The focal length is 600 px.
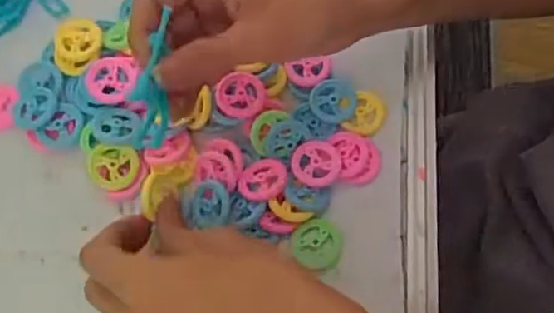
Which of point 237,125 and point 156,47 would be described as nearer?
point 156,47

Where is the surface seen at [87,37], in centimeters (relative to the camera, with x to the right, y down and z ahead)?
(-12.2, -7.6, 39.9)

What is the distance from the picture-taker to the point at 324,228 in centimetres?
35.5

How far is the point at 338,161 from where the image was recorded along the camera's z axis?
36.2 cm

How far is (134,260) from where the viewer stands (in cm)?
29.3

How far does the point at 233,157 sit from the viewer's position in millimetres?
366

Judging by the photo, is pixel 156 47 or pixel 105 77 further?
pixel 105 77

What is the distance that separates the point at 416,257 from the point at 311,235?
0.216 feet

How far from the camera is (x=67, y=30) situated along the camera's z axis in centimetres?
39.9

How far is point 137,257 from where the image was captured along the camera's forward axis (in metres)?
0.294

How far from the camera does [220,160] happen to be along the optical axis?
0.363 m

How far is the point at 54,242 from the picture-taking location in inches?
14.55

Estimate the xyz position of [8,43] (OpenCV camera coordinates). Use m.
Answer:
(-0.180, -0.076, 0.420)

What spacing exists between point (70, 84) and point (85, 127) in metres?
0.038

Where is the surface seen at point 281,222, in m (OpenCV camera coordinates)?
(0.003, 0.038, 0.351)

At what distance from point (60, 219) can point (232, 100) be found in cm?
12.6

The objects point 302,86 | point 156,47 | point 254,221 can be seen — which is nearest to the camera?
point 156,47

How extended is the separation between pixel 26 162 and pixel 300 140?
169mm

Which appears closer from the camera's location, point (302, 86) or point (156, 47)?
point (156, 47)

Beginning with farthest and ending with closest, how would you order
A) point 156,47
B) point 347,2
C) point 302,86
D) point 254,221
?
1. point 302,86
2. point 254,221
3. point 347,2
4. point 156,47

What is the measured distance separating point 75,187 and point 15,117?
60 millimetres

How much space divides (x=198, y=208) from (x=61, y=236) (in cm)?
8.4

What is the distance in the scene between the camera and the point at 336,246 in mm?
349
